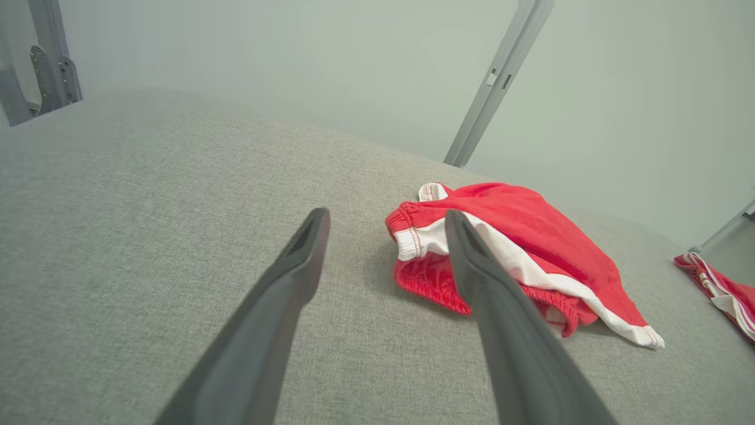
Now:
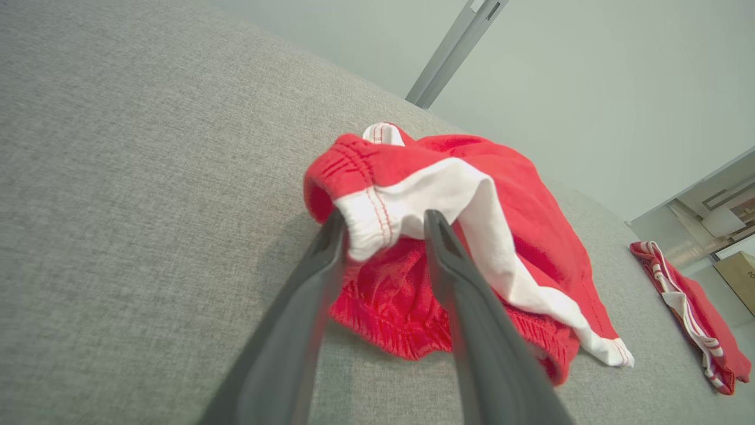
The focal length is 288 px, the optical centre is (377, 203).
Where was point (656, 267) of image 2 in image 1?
[702, 275]
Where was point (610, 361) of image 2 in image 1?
[639, 341]
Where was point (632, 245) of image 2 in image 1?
[676, 259]
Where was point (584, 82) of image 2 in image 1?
[606, 121]
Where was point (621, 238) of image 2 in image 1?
[665, 255]
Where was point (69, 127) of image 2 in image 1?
[270, 205]
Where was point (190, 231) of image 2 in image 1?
[337, 252]
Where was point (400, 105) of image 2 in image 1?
[441, 168]
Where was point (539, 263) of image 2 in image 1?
[553, 261]
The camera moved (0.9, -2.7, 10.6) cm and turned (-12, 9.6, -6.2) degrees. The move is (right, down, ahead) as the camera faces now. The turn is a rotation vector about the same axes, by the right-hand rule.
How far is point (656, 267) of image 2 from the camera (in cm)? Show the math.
Same point in image 1: (702, 275)
Lens distortion: too large to triangulate
Depth ≈ 38.4 cm
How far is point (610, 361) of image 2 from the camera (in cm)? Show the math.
Same point in image 1: (639, 341)
Lens distortion: too large to triangulate
Depth ≈ 20.7 cm
